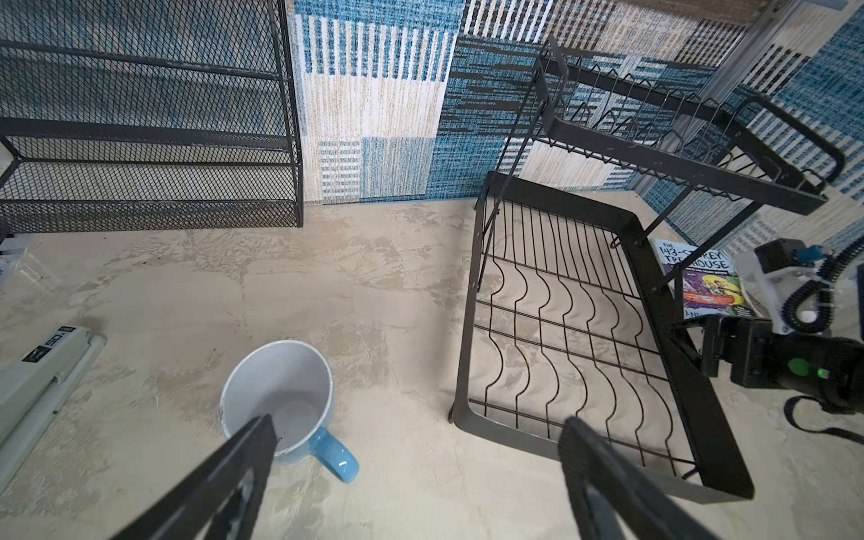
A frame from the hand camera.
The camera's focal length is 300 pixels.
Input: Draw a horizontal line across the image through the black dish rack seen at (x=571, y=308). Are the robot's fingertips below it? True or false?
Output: true
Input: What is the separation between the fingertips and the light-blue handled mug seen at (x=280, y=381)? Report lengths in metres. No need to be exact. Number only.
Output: 0.24
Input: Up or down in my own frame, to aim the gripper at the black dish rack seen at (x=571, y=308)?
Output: down
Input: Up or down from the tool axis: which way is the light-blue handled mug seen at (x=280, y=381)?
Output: down
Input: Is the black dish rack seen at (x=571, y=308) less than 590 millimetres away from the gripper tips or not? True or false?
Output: true
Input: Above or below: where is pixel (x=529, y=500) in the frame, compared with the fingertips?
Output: below
